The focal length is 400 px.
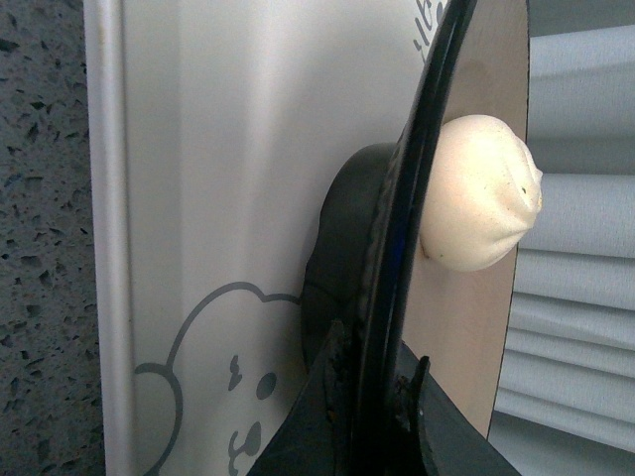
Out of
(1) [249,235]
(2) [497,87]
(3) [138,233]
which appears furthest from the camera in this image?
(2) [497,87]

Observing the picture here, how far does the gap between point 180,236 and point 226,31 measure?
2.28 inches

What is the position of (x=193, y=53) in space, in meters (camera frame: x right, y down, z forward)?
(-0.031, -0.048, 0.098)

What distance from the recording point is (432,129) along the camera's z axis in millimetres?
63

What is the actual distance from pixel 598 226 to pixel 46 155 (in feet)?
1.109

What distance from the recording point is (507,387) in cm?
34.0

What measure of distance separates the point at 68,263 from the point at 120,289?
0.037 feet

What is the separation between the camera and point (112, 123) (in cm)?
7.5

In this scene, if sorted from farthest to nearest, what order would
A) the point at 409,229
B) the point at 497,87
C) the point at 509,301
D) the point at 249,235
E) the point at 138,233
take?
1. the point at 509,301
2. the point at 497,87
3. the point at 249,235
4. the point at 138,233
5. the point at 409,229

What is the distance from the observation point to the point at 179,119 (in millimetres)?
96

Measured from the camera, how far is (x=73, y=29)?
77 millimetres

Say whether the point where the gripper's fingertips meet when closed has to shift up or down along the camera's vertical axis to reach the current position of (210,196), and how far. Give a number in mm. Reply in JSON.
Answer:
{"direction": "up", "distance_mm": 35}

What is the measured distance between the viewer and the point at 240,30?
0.368 ft

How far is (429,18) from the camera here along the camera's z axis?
0.833 feet

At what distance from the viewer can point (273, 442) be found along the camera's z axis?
0.062 m

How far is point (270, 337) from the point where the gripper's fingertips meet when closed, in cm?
4.2

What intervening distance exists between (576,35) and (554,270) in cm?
17.6

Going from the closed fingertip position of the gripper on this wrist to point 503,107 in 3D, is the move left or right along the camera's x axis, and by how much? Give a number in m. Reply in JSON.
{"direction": "right", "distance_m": 0.074}

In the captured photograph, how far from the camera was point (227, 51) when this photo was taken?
0.355 ft

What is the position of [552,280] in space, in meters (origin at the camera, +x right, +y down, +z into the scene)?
(0.186, 0.030, 0.312)

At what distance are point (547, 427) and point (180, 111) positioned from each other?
1.345 ft

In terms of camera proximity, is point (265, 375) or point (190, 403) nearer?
point (190, 403)

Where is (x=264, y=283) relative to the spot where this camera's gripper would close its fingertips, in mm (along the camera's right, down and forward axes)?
(-25, -9, 28)

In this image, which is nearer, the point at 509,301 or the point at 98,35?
the point at 98,35

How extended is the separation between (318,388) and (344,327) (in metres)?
0.022

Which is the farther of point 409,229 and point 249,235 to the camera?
point 249,235

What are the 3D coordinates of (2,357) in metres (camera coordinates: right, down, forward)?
(-0.058, 0.021, 0.072)
